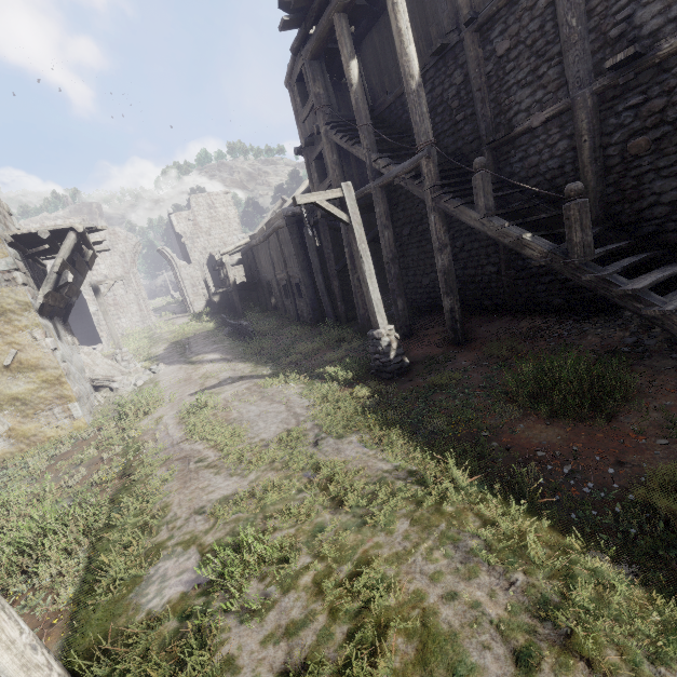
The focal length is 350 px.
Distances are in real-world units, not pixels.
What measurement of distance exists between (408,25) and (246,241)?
19127 mm

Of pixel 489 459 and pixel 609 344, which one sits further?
pixel 609 344

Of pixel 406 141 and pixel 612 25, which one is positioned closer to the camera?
pixel 612 25

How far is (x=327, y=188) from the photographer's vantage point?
13643mm

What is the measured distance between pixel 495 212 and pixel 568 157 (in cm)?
218

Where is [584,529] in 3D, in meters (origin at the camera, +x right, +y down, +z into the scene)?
(2.46, 1.91, 3.42)

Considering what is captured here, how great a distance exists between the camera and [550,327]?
333 inches

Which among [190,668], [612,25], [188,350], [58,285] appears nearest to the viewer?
[190,668]

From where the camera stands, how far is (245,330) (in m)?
18.7

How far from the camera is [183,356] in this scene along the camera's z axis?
17687mm

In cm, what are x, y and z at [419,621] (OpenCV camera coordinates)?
(69, 242, 294)

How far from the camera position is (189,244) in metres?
34.5

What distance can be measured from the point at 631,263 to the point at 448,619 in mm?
6658

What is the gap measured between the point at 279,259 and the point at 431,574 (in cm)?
1908

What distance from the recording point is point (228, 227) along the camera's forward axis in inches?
1421

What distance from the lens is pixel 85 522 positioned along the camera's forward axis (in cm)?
597

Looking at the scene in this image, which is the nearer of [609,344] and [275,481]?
[275,481]

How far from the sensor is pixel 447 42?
9477mm

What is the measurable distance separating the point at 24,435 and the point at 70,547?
6.88m

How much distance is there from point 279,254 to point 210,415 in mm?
13032

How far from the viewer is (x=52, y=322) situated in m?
12.0

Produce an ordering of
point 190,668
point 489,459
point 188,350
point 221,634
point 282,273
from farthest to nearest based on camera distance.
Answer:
point 282,273, point 188,350, point 489,459, point 221,634, point 190,668

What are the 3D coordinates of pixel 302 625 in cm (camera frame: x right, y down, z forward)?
(-33, 266, 319)
